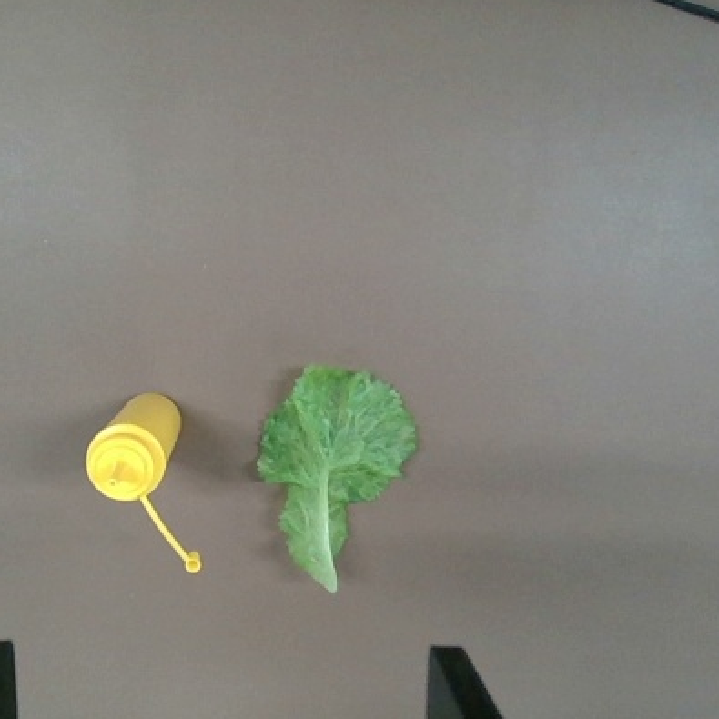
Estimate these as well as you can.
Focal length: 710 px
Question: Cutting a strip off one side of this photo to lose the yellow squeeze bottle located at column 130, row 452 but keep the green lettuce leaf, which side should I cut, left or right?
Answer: left

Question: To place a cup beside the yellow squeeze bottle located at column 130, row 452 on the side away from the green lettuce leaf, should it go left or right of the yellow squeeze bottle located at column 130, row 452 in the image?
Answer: left

